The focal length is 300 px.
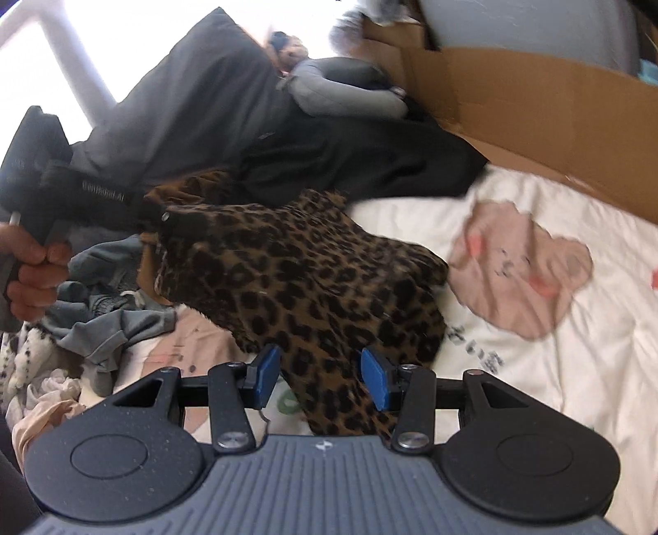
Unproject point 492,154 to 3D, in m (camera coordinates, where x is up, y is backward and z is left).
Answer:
(0.247, -0.527, -0.337)

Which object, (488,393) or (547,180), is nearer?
(488,393)

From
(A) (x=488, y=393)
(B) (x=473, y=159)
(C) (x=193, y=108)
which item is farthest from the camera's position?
(C) (x=193, y=108)

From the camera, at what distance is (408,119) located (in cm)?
63.8

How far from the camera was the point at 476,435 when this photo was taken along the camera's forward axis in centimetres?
5.3

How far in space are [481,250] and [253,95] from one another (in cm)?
60.4

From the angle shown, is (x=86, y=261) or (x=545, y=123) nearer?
(x=545, y=123)

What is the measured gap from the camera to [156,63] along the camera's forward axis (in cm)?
56.2

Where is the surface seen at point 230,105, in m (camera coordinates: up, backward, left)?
(0.396, -0.610, 0.229)

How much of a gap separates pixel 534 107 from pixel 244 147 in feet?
2.020

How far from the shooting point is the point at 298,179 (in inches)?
21.10

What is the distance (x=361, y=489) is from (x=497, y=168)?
1.817 feet

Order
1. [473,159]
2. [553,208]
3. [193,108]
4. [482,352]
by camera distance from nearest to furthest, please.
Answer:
1. [482,352]
2. [553,208]
3. [473,159]
4. [193,108]

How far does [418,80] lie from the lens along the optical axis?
2.018ft

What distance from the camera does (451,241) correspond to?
0.387 metres

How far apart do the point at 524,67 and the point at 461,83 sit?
18.1 cm

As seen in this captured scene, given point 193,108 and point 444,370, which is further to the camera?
point 193,108

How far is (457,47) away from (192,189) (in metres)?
0.662

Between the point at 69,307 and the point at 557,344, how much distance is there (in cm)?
80.7

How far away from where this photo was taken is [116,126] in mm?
536

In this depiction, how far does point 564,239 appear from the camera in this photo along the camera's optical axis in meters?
0.309

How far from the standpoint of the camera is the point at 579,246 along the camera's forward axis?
0.961 ft

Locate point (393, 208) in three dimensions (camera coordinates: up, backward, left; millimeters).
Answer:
(107, -481, -106)
